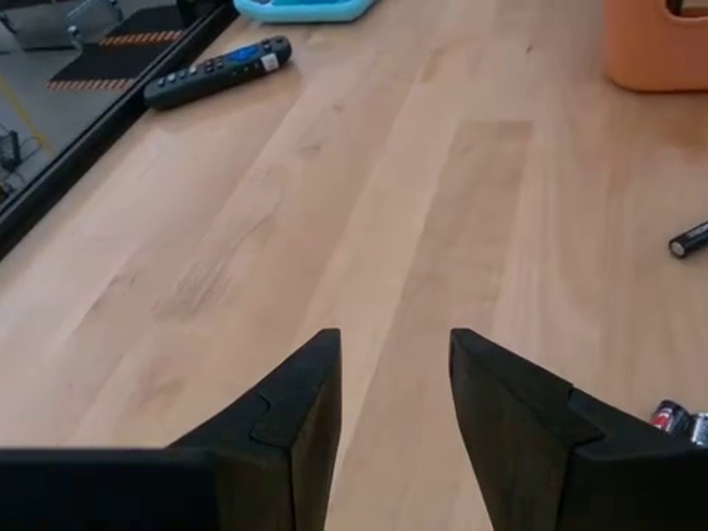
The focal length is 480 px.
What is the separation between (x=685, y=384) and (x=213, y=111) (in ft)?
1.296

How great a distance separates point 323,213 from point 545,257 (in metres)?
0.133

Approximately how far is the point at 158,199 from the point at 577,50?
32.7 cm

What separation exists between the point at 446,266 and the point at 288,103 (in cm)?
22.7

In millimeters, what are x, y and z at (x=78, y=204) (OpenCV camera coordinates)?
(-218, -48, 378)

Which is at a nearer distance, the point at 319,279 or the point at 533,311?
the point at 533,311

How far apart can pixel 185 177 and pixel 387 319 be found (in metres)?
0.215

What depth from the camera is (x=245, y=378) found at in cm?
23.5

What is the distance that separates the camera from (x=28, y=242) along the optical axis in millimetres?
361

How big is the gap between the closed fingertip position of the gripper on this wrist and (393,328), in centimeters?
12.4

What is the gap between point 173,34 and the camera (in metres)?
3.231

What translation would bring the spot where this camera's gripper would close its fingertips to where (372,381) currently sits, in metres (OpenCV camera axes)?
(-0.003, 0.032, 0.107)

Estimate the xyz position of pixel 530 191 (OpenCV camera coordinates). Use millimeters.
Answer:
(99, -42, 269)

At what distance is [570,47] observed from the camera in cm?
35.1

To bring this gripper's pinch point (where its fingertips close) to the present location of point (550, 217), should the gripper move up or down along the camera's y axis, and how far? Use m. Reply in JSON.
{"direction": "up", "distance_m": 0.046}

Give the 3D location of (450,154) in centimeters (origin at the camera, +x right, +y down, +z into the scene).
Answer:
(6.2, -7.1, 30.6)

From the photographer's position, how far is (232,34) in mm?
526

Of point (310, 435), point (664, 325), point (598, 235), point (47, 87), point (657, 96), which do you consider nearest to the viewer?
point (310, 435)

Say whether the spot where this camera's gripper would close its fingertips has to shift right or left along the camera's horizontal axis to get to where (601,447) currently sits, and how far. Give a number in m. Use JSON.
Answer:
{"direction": "right", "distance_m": 0.019}

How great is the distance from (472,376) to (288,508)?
0.147 ft

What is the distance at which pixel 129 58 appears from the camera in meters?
3.142

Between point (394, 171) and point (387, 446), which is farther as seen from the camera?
point (394, 171)

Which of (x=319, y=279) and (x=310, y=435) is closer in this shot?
(x=310, y=435)

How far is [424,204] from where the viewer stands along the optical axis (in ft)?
0.927

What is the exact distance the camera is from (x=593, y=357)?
0.650ft

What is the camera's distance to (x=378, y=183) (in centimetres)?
30.5

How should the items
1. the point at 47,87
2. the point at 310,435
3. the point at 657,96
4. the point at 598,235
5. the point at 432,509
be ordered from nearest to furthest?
the point at 310,435 → the point at 432,509 → the point at 598,235 → the point at 657,96 → the point at 47,87
